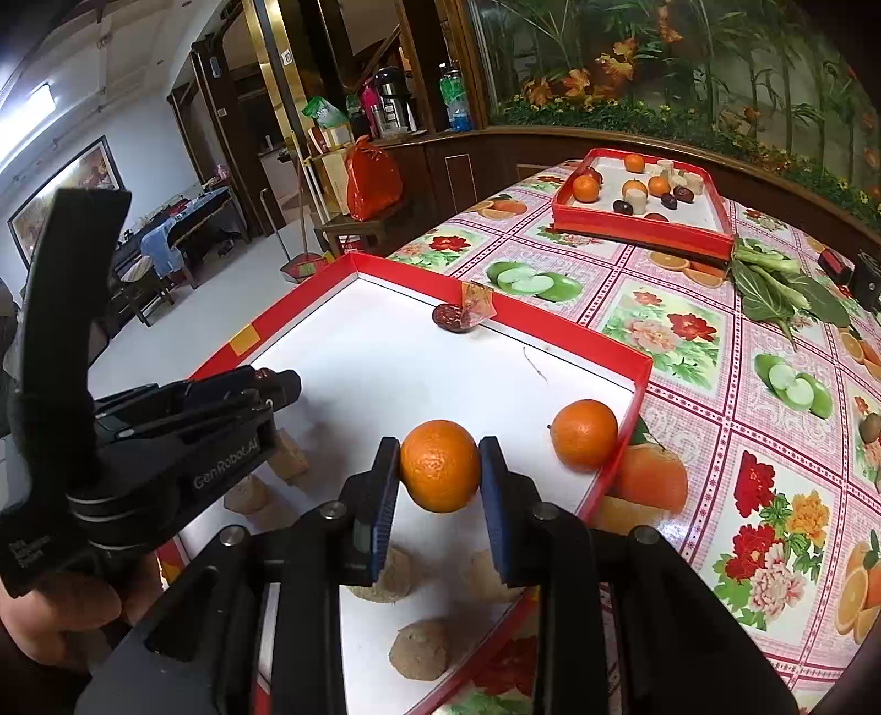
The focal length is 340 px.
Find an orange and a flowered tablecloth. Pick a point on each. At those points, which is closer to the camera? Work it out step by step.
Orange: pixel (439, 467), depth ≈ 10.2 cm
Flowered tablecloth: pixel (688, 396), depth ≈ 16.6 cm
Comparison: 10.2 < 16.6
Answer: orange
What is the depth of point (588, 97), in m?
0.813
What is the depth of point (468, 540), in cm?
13.8
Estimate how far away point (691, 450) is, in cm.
14.3
